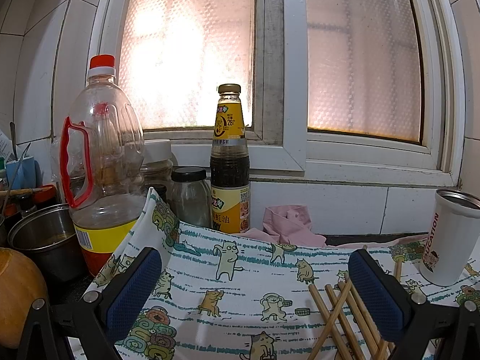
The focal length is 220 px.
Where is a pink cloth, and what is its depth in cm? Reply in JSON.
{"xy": [285, 223], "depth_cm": 32.3}
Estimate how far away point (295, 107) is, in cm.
33.4
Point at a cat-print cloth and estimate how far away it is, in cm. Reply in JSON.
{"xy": [229, 324], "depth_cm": 18.8}
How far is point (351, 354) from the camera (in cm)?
14.3
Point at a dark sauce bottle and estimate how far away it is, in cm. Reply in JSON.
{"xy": [229, 155], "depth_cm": 30.3}
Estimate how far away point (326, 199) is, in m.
0.362
